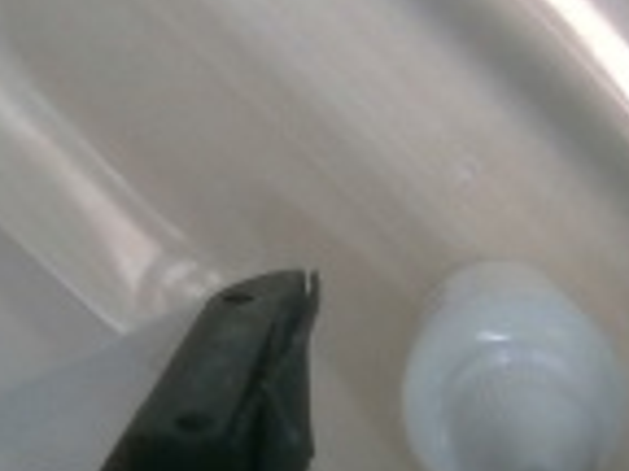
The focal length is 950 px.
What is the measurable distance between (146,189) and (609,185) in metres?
0.087

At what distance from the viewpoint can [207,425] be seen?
7.6 cm

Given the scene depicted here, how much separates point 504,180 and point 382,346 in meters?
0.039

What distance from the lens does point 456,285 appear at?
178mm

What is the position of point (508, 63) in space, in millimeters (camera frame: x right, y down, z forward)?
(36, -32, 174)

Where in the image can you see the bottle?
(513,390)

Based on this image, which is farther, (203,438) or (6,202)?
(6,202)

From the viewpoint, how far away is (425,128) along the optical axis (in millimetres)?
177

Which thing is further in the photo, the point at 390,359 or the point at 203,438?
the point at 390,359

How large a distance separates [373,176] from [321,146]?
1.1 cm

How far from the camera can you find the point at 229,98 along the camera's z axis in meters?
0.181

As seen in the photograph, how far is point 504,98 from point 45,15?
0.283 ft

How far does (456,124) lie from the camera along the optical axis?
0.579ft

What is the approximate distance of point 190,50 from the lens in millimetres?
181

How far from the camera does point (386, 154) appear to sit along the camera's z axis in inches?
7.02

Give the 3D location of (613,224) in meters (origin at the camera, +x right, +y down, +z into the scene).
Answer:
(0.057, -0.002, 0.174)

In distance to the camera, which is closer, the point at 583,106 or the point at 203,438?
the point at 203,438

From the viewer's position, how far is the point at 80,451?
0.627 ft
